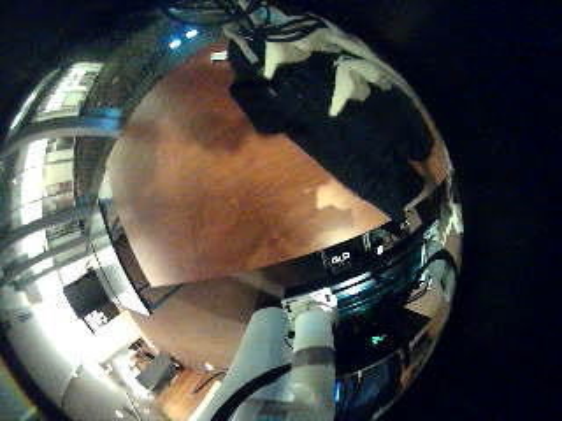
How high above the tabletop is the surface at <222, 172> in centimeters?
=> It's 0.0 centimeters up.
